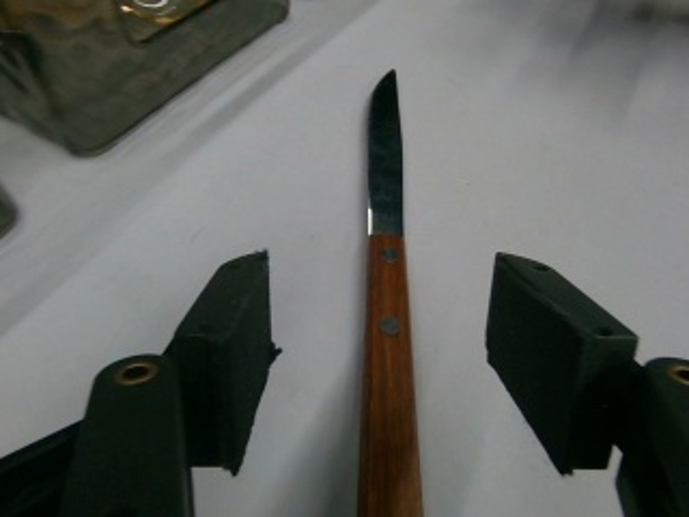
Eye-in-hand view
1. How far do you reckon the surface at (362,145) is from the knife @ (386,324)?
92 mm
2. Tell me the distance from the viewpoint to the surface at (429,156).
205 mm
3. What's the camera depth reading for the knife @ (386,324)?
144 mm
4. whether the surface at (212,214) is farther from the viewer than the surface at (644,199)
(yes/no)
no
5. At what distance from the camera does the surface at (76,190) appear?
174 mm
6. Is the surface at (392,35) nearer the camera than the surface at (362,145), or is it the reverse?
the surface at (362,145)
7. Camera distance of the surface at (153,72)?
189 mm
